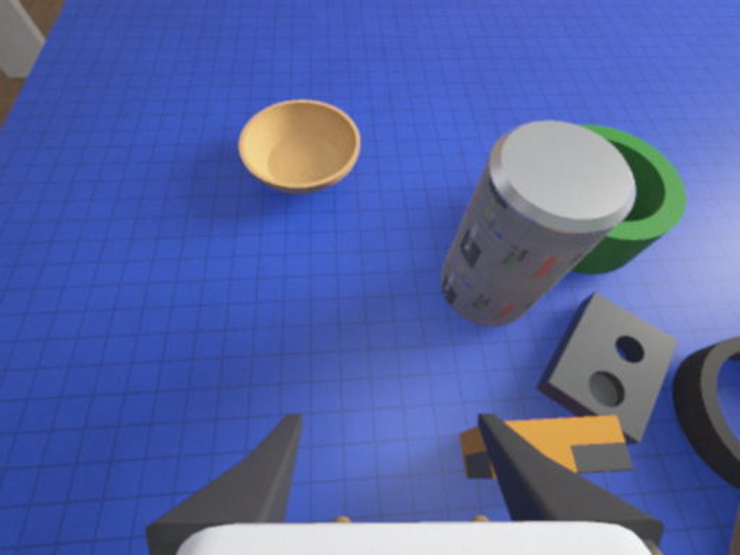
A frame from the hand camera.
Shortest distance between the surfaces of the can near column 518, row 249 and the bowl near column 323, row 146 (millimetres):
97 millimetres
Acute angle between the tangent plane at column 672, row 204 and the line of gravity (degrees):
89°
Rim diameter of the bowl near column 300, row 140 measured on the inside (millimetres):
87 millimetres
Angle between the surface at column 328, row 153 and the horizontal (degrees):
2°
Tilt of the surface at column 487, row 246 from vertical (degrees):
0°
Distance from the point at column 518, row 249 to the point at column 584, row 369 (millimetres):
107 millimetres
